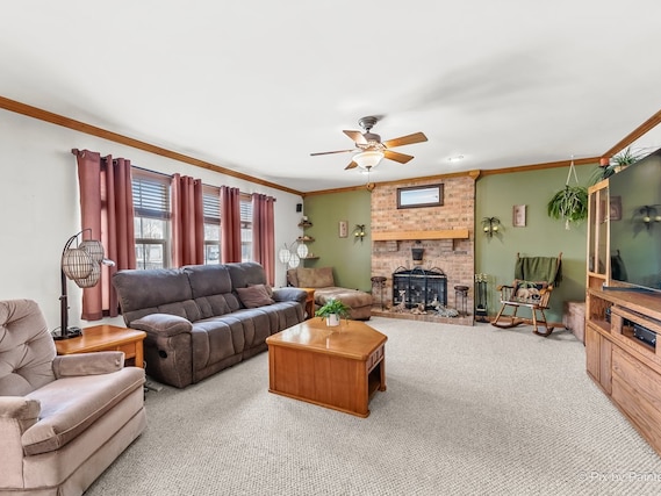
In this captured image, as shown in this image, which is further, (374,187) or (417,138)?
(374,187)

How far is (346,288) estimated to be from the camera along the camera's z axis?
247 inches

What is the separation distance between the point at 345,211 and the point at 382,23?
15.3ft

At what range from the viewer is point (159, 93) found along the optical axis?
7.88 feet

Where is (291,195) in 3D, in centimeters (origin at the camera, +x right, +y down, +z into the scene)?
(-81, -106, 640)

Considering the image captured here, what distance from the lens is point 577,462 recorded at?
6.12 ft

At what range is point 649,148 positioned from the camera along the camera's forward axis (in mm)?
3577

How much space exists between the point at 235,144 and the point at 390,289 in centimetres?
376

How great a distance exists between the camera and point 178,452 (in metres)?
1.87

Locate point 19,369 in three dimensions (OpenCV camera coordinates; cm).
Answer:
(-189, 74, 183)

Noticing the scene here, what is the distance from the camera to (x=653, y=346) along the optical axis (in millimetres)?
2092

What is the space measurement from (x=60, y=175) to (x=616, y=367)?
487 cm

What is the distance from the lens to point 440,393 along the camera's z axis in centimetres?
270

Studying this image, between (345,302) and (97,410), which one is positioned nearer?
(97,410)

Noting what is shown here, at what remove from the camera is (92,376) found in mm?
1940

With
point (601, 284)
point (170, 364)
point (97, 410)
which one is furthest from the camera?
point (601, 284)

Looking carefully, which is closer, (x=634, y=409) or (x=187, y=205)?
(x=634, y=409)

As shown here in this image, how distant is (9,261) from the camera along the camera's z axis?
244 centimetres

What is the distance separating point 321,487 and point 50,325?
2713 millimetres

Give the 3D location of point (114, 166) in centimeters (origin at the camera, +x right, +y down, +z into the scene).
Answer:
(-223, -84, 316)

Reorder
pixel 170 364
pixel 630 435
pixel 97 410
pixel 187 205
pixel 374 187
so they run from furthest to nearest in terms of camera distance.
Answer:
1. pixel 374 187
2. pixel 187 205
3. pixel 170 364
4. pixel 630 435
5. pixel 97 410

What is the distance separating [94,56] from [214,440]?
2.53 metres

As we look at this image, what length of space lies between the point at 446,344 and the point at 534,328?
4.54ft
